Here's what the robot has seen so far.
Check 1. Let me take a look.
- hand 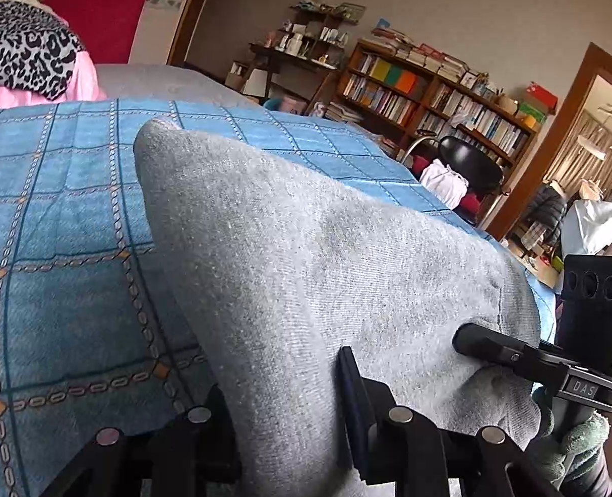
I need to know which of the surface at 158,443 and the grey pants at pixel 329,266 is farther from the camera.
the grey pants at pixel 329,266
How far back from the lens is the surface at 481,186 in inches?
60.9 inches
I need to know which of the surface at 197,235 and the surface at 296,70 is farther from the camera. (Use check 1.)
the surface at 296,70
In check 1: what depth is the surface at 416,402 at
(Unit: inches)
5.4 inches
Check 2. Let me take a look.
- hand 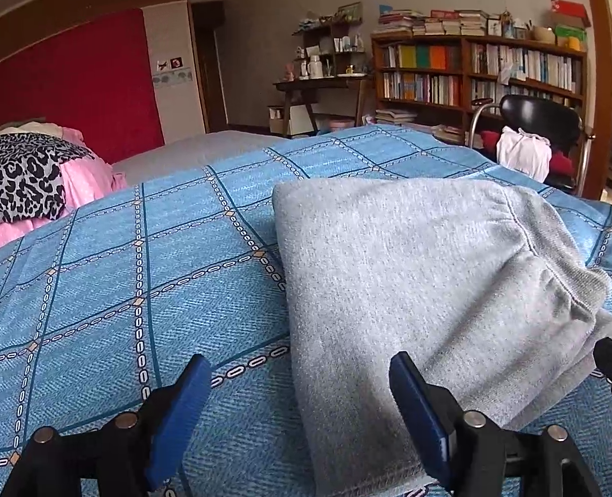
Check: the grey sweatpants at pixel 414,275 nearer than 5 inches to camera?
no
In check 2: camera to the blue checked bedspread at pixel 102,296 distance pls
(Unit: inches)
10.7 inches
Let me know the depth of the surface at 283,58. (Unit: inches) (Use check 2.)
126.8 inches
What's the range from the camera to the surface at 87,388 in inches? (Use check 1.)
6.0 inches
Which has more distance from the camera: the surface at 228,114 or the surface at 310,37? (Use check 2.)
the surface at 228,114
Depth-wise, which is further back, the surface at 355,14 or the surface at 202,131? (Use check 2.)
the surface at 202,131
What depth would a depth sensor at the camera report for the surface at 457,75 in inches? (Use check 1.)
70.0 inches
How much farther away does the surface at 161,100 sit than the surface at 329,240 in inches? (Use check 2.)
108.9 inches
